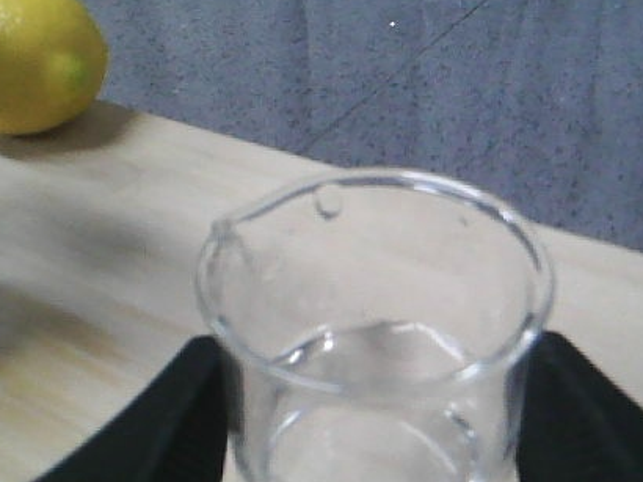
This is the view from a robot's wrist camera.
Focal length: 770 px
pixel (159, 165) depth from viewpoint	30.3 centimetres
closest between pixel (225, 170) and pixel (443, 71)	Pixel (225, 170)
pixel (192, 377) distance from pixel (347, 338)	4.5 centimetres
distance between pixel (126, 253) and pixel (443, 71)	21.9 centimetres
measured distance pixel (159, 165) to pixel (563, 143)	17.7 centimetres
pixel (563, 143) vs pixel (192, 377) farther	Pixel (563, 143)
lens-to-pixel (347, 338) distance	14.2 centimetres
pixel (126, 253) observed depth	26.0 centimetres
